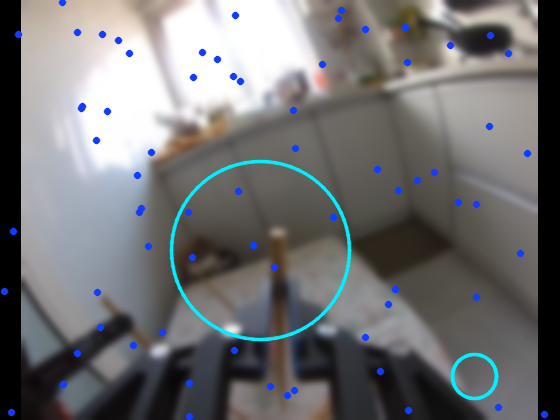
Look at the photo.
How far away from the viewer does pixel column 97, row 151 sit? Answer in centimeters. 63.7
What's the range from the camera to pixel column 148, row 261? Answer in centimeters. 76.1
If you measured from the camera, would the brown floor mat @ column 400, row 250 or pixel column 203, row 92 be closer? brown floor mat @ column 400, row 250
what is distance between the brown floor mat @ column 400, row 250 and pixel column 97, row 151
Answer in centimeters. 137.3
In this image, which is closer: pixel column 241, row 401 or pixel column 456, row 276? pixel column 241, row 401
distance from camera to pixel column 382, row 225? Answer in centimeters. 121.5
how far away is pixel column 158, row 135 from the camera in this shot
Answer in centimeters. 116.8
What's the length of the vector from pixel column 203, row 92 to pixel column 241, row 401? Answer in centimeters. 181.8
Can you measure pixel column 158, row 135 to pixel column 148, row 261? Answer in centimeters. 76.9
